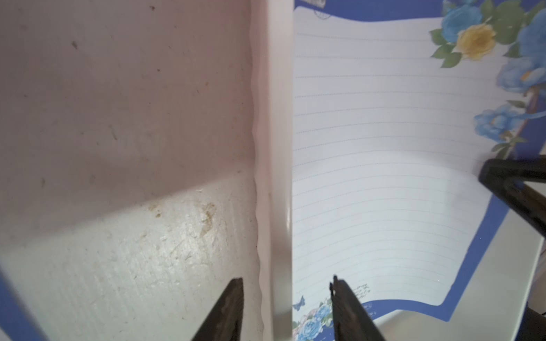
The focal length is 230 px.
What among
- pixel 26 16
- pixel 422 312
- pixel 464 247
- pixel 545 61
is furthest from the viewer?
pixel 422 312

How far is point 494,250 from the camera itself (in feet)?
0.651

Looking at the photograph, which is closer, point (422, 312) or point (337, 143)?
point (337, 143)

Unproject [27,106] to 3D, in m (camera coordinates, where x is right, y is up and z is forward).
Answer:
(-0.101, 0.025, 0.101)

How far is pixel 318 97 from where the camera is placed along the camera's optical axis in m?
0.129

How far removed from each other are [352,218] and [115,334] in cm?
15.8

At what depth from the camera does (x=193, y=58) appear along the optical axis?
0.390 ft

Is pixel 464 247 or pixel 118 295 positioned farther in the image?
pixel 464 247

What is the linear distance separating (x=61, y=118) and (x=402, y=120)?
0.182 m

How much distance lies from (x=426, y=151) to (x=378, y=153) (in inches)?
1.43

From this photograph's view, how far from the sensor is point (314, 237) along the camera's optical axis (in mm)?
164

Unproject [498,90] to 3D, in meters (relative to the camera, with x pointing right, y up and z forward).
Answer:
(0.145, 0.048, 0.139)

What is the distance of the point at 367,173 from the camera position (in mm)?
156

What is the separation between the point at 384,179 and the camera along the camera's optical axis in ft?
0.529

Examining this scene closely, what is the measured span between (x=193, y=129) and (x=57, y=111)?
0.181 ft

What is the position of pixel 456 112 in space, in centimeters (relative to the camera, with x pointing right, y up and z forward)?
(12.2, 3.6, 14.5)

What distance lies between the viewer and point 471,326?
0.215 metres

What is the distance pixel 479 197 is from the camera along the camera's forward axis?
0.172 metres

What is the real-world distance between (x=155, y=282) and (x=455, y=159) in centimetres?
21.0

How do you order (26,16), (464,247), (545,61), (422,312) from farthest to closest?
(422,312) → (464,247) → (545,61) → (26,16)

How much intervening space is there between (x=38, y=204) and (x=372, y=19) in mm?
184

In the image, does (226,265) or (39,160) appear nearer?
(39,160)

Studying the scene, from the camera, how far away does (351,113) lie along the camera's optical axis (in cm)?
13.8
